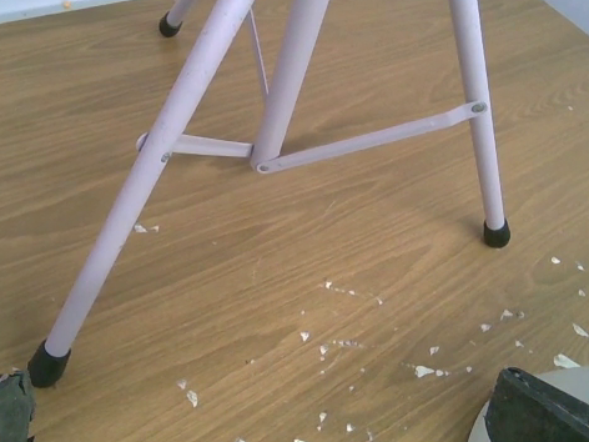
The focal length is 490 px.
- In terms of distance to the camera, which is greater: the surface at (220, 114) or the surface at (174, 437)?
- the surface at (220, 114)
- How far back from the lens is the surface at (110, 36)? Roughly is fine.
- 449 millimeters
- Give me the range from the camera to the surface at (114, 338). Roughly is fine.
- 296 millimeters
- Tell me how far into the scene the surface at (360, 407) sits, measured from the camera. Roughly is fine.
- 312 millimeters
- Between the surface at (511, 135) and the surface at (577, 276), which is further from where the shot was taken?
- the surface at (511, 135)
- Checking: how far is the surface at (220, 114) from the surface at (511, 135)? Roughly is fine.
- 292 millimeters
